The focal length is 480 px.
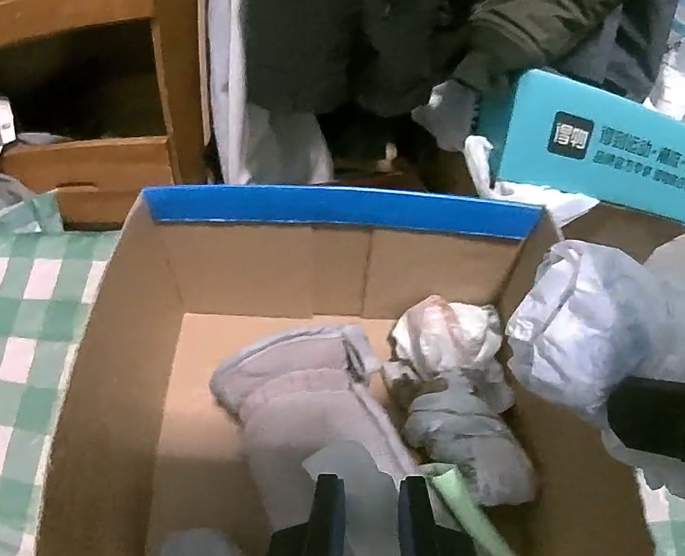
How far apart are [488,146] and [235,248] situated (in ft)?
1.206

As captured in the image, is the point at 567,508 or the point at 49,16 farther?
the point at 49,16

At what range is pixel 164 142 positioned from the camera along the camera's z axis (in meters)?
0.702

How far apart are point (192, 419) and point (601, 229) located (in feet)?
1.859

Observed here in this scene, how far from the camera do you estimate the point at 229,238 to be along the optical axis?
0.274m

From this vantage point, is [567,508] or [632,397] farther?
[567,508]

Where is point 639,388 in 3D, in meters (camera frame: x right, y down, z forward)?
(0.071, 0.024, 0.097)

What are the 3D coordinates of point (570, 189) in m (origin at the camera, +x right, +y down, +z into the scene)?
(0.270, -0.116, 0.526)

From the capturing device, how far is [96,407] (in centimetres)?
19.2

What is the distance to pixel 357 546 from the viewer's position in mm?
126

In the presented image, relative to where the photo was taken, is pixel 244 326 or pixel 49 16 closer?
pixel 244 326

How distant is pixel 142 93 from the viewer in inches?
32.59

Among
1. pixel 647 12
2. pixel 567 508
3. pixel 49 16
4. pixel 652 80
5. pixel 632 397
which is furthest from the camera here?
pixel 49 16

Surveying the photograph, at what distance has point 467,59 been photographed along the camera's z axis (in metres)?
0.505

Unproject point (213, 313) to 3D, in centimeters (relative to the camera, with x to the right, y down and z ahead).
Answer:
(-9.1, 2.3, 33.0)

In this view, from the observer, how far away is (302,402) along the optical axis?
0.219m

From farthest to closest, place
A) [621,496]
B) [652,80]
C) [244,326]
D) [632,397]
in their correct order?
[652,80]
[244,326]
[621,496]
[632,397]

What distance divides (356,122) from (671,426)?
2.687 ft

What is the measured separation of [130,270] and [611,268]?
22.0 centimetres

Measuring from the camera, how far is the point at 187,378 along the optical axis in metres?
0.296

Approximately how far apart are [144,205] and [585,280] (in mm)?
224

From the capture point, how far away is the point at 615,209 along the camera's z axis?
21.70 inches

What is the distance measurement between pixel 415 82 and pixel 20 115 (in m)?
0.726
